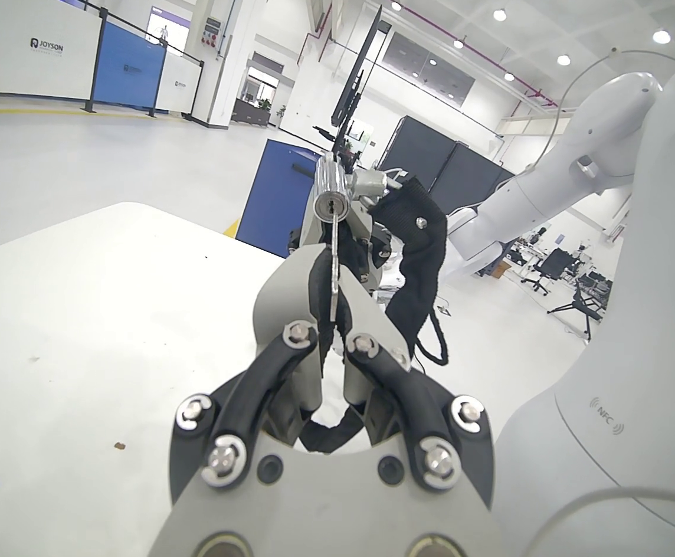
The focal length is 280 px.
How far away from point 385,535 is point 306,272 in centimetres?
8.2

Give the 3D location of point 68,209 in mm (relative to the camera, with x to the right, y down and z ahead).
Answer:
(-1516, -386, 1483)

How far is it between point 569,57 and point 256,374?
21.647ft

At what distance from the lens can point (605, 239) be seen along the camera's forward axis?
5276mm

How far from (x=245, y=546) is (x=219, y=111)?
20.354ft

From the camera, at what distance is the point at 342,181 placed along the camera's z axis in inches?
6.12

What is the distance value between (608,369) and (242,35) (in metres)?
6.008

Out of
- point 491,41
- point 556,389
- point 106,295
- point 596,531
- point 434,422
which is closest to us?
point 434,422

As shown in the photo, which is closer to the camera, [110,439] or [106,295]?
[110,439]

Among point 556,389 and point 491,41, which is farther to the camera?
point 491,41

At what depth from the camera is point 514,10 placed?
385.5 centimetres

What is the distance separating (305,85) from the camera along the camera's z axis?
19.978ft

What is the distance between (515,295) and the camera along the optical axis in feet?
14.564

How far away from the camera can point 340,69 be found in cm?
600.4

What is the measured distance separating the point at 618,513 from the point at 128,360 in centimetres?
51.3

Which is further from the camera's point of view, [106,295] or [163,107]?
[163,107]

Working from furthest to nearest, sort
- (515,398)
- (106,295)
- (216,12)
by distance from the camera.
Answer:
(216,12) → (515,398) → (106,295)

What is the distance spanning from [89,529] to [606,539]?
0.432 m

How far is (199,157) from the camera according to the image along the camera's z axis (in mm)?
3445

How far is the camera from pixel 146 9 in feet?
13.522

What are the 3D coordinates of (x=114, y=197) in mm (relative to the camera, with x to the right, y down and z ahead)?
(-1501, -541, 1810)

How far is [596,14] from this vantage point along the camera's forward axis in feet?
10.314

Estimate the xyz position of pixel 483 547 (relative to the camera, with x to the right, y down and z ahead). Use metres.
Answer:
(0.026, 0.048, 0.048)
